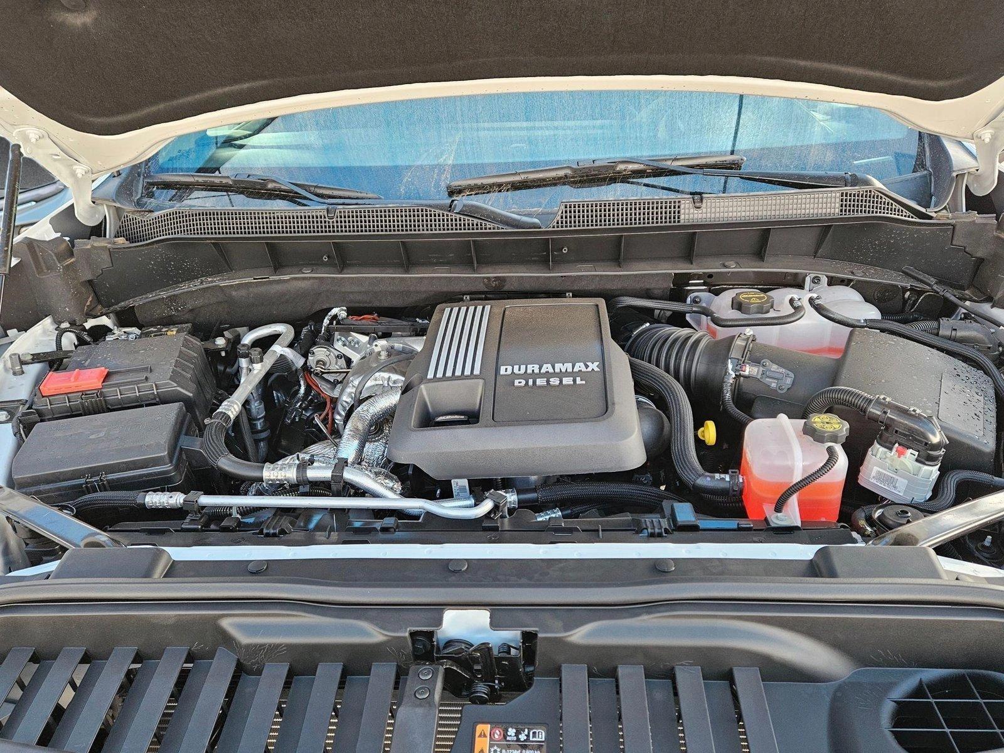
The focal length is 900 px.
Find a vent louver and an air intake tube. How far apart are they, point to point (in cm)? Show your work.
Vent louver: at (467, 224), depth ≈ 183.8 cm
Air intake tube: at (719, 363), depth ≈ 173.3 cm
Gap in the image plane ≈ 56.8 cm
Depth gap = 183.8 − 173.3 = 10.5 cm
Straight-line distance = √(gap in the image plane² + depth gap²) = √(56.8² + 10.5²) = 57.8 cm
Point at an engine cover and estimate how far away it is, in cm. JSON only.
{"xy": [518, 393], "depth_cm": 155.5}
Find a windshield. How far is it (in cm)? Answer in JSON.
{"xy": [535, 138], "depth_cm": 187.7}
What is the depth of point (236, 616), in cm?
124.5
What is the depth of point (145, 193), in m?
2.037
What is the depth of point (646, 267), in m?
1.880
